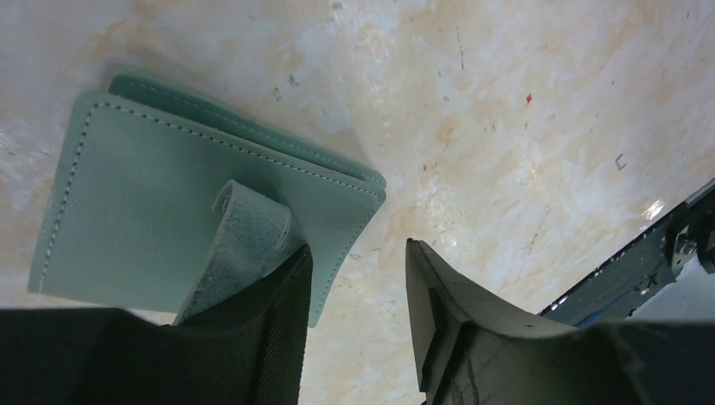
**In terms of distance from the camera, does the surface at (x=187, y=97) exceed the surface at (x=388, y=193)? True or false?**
false

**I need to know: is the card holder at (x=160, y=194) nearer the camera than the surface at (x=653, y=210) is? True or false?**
true

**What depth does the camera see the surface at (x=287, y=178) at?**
13.4 cm

